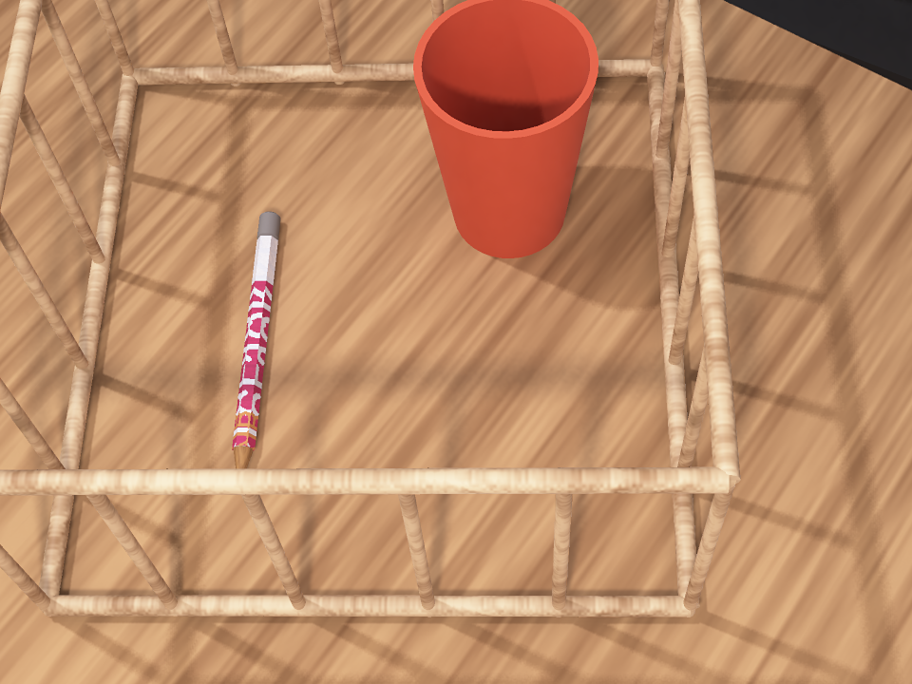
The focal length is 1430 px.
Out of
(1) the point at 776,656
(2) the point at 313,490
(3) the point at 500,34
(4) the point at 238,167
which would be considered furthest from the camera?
(4) the point at 238,167

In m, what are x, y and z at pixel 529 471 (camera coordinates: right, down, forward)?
(0.021, 0.037, 0.409)

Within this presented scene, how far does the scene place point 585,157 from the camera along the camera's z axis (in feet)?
2.00

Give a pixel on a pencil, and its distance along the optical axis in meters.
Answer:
[256,339], 0.565 meters

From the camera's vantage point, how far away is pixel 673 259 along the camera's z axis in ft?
1.88

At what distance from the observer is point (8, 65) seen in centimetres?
49.1

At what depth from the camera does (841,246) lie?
1.911ft

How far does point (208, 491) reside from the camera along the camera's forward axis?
0.41 meters

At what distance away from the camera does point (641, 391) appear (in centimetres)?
55.5

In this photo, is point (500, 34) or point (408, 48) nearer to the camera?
point (500, 34)

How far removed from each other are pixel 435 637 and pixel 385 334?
12.6cm

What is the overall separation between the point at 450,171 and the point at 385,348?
7.8cm

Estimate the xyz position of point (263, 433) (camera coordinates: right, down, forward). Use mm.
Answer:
(-74, 35, 554)

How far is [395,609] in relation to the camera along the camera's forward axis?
0.51 m

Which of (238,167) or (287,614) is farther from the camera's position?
(238,167)

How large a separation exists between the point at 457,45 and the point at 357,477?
200 millimetres

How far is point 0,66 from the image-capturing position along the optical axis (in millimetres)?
649

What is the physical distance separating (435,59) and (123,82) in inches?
6.71
